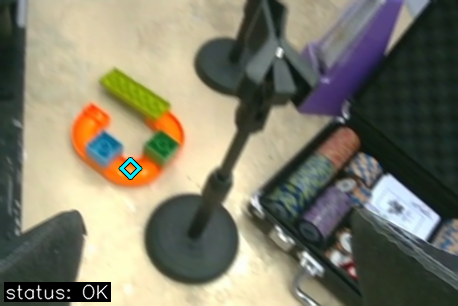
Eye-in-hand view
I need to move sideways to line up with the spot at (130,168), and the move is 10.3 centimeters left.
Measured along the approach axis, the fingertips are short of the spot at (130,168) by 29.3 centimeters.
